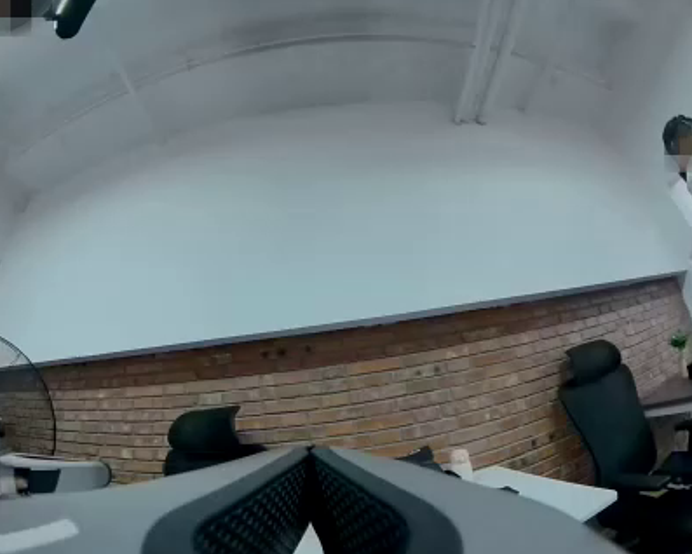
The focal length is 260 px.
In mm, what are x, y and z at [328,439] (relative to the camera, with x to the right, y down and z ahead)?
(-56, 628, 893)

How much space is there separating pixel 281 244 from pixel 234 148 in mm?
887

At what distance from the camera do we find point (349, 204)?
1312 mm

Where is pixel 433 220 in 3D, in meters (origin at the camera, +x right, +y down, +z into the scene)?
(0.422, -0.279, 1.276)

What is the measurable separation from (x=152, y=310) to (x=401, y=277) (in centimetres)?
111.7

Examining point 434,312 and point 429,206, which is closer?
point 434,312

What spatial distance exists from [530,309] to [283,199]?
1.362m

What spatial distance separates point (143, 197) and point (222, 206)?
616 mm

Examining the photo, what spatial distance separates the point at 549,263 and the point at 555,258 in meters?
0.062

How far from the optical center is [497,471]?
78.5 cm

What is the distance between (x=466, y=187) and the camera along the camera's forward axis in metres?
1.414

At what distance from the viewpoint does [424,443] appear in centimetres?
89.7

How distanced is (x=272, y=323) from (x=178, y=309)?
44.5 cm

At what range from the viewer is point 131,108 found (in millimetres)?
1423

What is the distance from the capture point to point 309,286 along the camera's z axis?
107.5 cm

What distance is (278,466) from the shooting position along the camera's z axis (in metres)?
0.076

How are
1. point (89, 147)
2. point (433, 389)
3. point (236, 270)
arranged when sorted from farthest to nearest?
point (89, 147), point (236, 270), point (433, 389)

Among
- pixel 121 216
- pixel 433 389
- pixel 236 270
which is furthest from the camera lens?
pixel 121 216

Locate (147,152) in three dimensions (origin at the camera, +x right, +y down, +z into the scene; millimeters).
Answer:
(-1459, -1013, 1622)

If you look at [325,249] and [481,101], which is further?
[481,101]

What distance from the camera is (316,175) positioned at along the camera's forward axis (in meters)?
1.420

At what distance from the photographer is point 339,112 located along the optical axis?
5.808ft

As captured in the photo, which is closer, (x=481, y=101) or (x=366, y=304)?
(x=366, y=304)
